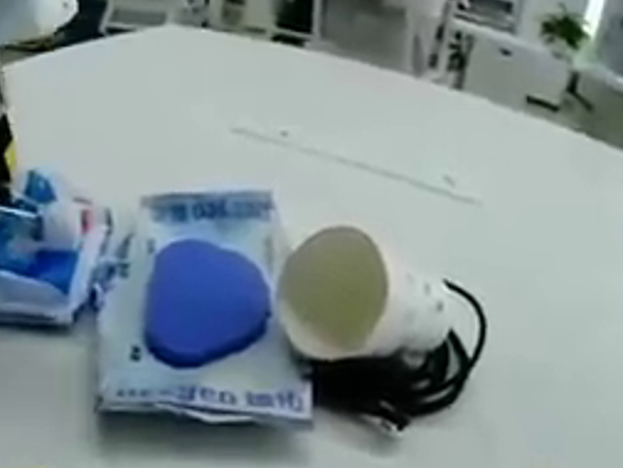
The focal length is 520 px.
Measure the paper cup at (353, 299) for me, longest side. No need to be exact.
92 mm
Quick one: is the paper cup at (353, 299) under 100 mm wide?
yes
